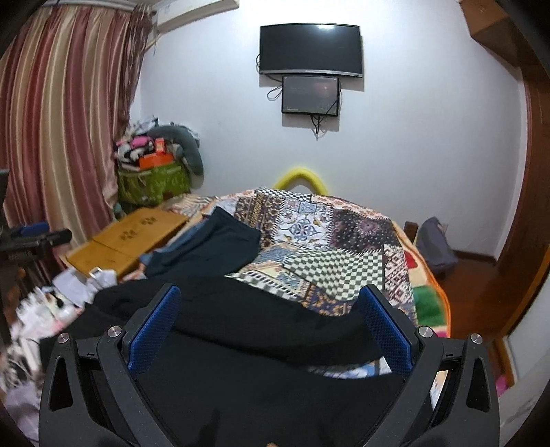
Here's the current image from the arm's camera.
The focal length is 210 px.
Q1. Let me know the depth of the quilted bed at pixel [344, 241].
A1. 2.2 feet

Q2. how much deeper in the frame is the point at [122, 208] than the point at [348, 220]
A2. 3.2 feet

Q3. Compute the depth of the point at [308, 145] in camera coordinates.
A3. 4.7 feet

Q4. What is the true 3D distance from the point at [122, 208] to the quilted bed at pixel [344, 241]?
A4. 6.5 feet

Q5. Which sits closer to the camera, the point at [405, 360] or the point at [186, 148], in this frame?
A5. the point at [405, 360]

Q6. what depth is the point at [174, 209] at
A6. 3.4 feet

